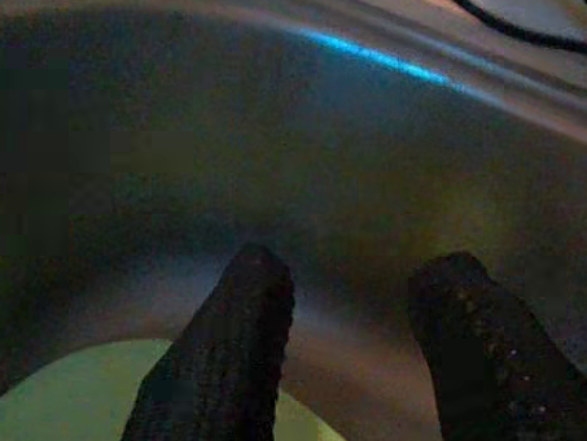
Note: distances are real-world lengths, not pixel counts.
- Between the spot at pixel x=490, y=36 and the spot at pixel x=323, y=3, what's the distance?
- Around 8.4 centimeters.
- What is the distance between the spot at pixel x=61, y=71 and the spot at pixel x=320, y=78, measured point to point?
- Around 10.2 centimeters.
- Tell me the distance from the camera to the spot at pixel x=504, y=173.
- Around 22.3 centimeters.
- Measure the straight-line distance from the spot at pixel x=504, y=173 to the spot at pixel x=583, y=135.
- Around 3.4 centimeters.
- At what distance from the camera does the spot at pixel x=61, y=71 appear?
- Around 19.0 centimeters.
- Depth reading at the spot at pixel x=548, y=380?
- Around 6.2 centimeters.
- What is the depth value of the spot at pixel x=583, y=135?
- Around 20.8 centimeters.
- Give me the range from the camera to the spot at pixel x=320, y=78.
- Around 22.5 centimeters.
